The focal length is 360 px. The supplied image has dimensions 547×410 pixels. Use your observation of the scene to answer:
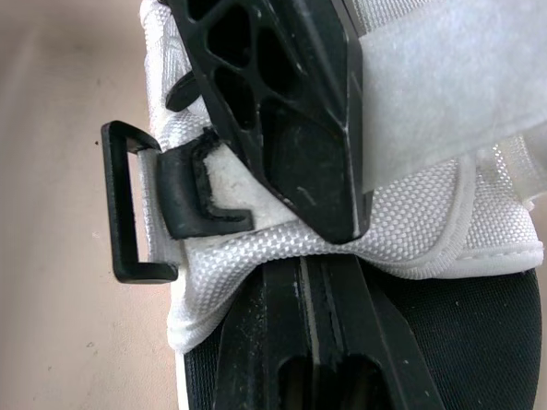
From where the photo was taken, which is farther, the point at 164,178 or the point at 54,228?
the point at 54,228

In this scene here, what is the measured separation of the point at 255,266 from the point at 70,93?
0.12 metres

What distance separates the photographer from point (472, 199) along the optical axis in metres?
0.08

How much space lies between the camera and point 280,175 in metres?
0.06

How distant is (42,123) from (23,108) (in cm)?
1.2

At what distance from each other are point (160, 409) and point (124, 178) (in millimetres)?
60

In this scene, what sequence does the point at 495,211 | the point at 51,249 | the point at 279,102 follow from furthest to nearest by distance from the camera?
the point at 51,249 > the point at 495,211 > the point at 279,102

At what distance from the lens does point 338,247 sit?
0.06 meters

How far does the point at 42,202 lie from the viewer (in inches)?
4.62

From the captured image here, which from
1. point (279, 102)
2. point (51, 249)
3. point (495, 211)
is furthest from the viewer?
point (51, 249)

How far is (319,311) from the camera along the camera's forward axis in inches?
2.37

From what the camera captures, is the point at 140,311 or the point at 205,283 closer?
the point at 205,283

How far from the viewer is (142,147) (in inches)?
2.88

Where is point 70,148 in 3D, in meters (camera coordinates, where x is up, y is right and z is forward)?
(0.020, -0.073, 0.128)

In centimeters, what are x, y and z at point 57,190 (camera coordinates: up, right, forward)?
(0.5, -7.2, 12.0)

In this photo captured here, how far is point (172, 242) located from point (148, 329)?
0.04 meters

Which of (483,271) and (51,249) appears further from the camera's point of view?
(51,249)

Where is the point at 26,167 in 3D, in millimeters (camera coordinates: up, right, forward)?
(13, -86, 124)

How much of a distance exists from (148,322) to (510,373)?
0.309ft

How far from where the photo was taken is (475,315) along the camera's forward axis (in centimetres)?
9.2

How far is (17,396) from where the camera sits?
0.09 meters

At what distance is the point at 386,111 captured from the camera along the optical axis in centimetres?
5.9
